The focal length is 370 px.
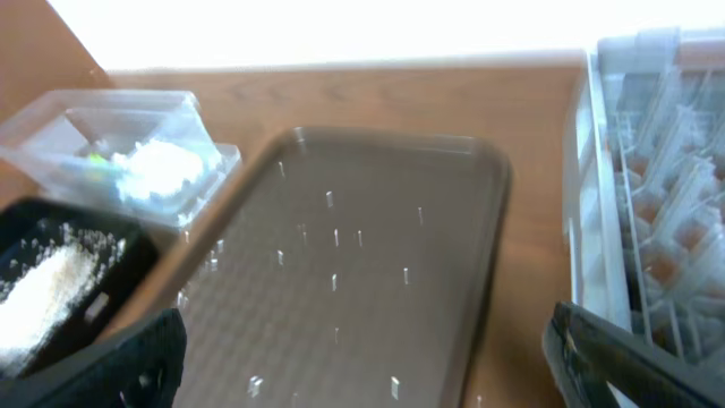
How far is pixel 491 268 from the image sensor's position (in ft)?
1.03

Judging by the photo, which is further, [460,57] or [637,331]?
[460,57]

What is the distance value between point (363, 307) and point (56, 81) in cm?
95.3

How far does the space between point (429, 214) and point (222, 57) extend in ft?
2.00

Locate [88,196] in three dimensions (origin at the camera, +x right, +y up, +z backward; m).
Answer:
(-0.373, 0.008, -0.502)

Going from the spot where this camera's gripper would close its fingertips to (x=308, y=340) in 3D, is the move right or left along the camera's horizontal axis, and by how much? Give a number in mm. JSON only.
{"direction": "left", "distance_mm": 42}

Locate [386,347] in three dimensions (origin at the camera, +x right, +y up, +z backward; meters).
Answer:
(0.022, -0.114, -0.288)

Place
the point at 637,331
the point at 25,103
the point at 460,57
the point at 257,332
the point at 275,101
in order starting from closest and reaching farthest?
the point at 637,331 → the point at 257,332 → the point at 460,57 → the point at 275,101 → the point at 25,103

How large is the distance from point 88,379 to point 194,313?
32.1 cm

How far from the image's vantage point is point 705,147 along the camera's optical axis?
1.078 feet

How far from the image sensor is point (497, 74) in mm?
503

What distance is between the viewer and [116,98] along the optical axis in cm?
51.0

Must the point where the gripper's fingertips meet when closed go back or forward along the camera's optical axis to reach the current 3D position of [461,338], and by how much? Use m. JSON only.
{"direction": "forward", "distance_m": 0.184}

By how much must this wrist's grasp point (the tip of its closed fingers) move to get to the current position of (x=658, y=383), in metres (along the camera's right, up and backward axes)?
(0.051, 0.004, 0.033)

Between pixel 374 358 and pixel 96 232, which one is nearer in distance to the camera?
pixel 374 358

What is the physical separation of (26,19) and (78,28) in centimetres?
9.2

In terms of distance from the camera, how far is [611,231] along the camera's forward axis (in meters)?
0.20

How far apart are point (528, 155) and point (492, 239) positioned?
0.12 metres

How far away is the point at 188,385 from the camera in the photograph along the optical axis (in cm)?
30.7

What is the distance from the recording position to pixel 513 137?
41.6cm

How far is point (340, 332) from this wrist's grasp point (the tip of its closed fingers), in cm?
22.4

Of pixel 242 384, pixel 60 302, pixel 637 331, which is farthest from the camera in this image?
pixel 60 302

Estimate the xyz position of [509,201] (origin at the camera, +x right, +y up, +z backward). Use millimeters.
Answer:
(146, 1, -358)

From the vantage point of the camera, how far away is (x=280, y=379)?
29.2 centimetres

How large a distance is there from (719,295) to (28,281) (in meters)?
0.66

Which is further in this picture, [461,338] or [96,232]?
[96,232]

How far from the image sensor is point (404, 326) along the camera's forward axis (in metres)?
0.30
